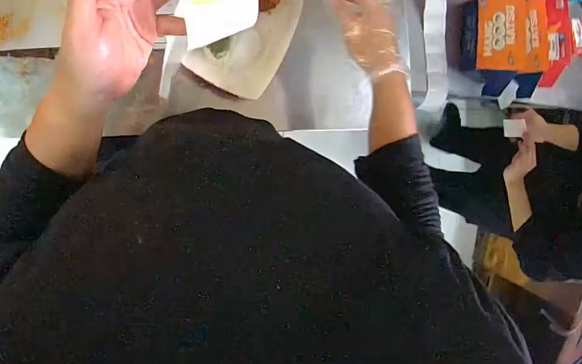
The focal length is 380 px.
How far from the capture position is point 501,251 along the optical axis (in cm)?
167.3

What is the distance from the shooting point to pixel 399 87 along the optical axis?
425 mm

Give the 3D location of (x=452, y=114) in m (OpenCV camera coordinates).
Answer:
(0.790, -0.295, 1.693)

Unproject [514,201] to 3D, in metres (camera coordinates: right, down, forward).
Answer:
(0.524, 0.060, 0.769)

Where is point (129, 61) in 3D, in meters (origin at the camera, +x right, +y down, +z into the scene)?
(-0.116, -0.087, 0.247)

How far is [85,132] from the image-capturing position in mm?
247

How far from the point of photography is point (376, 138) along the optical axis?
451mm

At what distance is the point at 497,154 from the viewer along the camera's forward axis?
56.46 inches

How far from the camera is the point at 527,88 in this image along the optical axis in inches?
29.89

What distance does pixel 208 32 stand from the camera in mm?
256

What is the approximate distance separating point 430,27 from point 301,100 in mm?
340

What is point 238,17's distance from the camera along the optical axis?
25.7cm

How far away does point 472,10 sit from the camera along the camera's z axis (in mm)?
772
